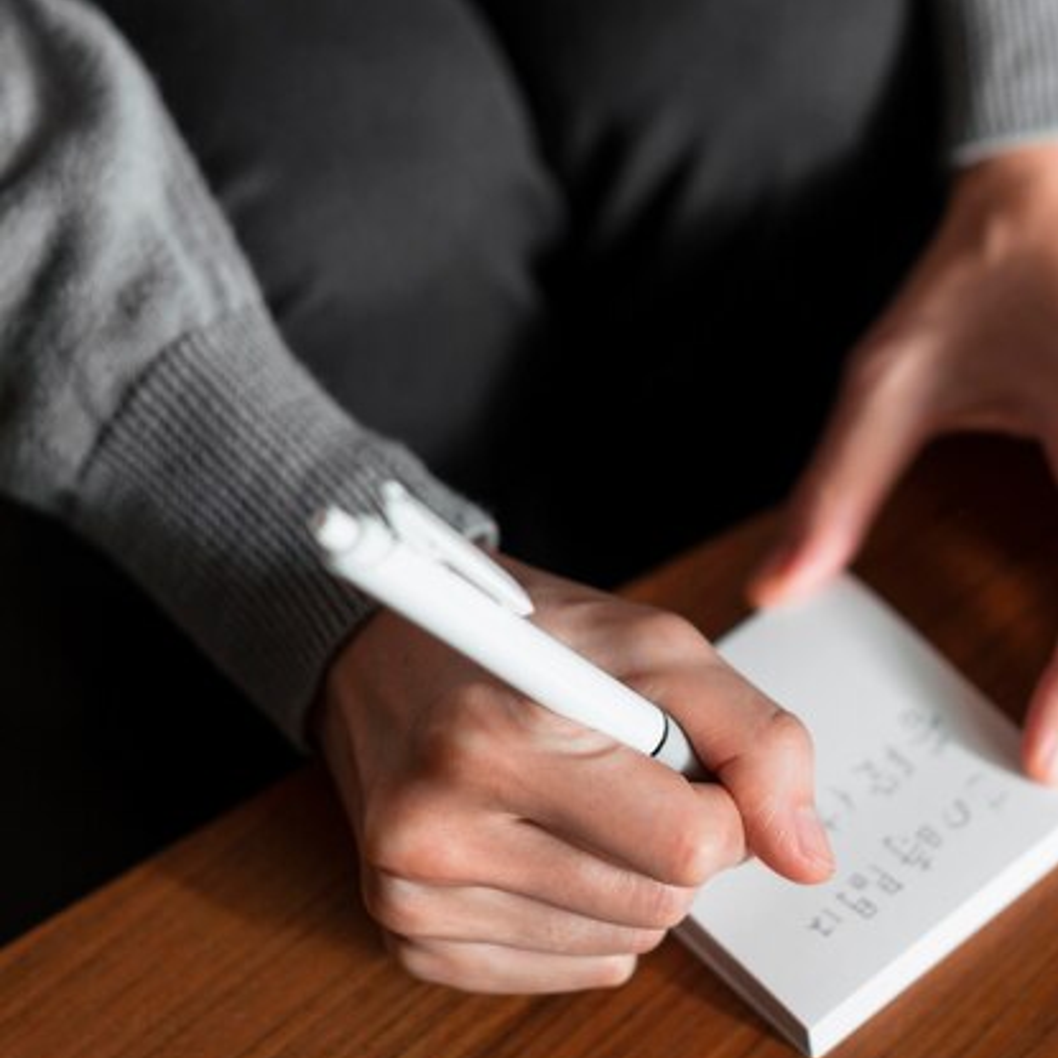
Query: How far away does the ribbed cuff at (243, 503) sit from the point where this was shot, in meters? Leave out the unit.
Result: 0.56
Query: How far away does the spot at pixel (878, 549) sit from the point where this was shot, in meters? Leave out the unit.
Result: 0.60
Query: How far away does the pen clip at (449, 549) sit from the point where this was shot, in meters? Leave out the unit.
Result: 0.46
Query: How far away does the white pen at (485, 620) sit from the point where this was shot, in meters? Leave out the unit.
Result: 0.45
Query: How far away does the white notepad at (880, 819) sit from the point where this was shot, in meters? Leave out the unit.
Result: 0.54
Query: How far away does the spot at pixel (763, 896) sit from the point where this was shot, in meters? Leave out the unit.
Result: 0.53
